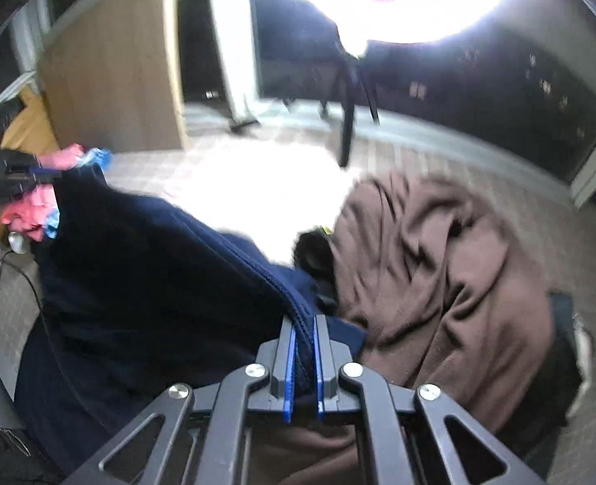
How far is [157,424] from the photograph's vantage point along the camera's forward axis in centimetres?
4.7

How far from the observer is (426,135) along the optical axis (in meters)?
0.458

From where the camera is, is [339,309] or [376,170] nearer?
[339,309]

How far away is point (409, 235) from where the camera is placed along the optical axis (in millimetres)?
222

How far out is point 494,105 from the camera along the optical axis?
1.156ft

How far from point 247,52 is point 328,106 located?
0.695 feet

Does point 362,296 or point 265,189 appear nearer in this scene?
point 362,296

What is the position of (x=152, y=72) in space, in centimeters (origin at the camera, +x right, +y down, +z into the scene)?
(-26.3, -31.1, 32.3)

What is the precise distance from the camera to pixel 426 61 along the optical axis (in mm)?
337

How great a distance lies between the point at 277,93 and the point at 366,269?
0.445 m

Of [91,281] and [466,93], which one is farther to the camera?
[466,93]

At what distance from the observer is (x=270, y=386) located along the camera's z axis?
0.069 meters

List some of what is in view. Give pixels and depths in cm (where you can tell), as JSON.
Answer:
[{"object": "tripod leg", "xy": [346, 121], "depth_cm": 36.5}, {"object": "black cable", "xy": [28, 278]}, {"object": "brown fleece garment", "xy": [438, 269], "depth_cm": 19.3}]

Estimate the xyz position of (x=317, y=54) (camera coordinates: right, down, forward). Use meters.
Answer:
(0.033, -0.359, 0.384)

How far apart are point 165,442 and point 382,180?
0.284 meters

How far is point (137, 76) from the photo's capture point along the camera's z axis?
1.088 ft

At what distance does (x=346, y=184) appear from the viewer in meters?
0.379

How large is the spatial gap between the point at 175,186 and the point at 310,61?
1.138 ft
